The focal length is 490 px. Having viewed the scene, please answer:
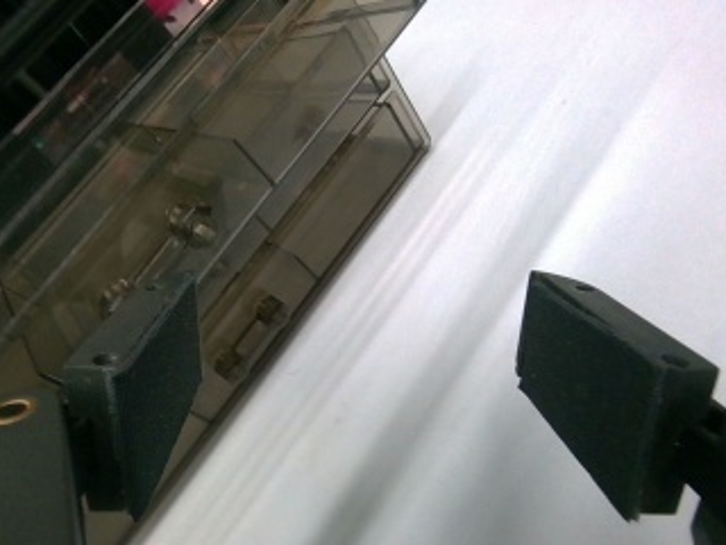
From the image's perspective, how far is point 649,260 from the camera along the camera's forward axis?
6.02 inches

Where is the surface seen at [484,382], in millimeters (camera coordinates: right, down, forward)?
(37, 34, 156)

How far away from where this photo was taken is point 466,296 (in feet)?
0.58

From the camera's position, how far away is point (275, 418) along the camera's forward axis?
0.19m

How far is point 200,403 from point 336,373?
0.05m

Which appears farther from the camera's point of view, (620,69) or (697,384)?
(620,69)

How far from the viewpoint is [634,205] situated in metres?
0.17

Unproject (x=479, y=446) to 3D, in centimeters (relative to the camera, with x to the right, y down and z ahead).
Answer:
(3.3, 5.0, 14.5)

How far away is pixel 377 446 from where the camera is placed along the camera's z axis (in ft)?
0.53

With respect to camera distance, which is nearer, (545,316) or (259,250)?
(545,316)

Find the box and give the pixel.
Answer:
[178,205]

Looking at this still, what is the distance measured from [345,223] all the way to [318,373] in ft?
0.21

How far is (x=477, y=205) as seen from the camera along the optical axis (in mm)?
197

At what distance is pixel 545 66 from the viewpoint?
224 millimetres

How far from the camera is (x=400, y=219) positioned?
0.21m

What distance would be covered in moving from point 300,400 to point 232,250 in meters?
0.06

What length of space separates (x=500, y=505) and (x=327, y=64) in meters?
0.15

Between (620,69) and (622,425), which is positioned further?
(620,69)
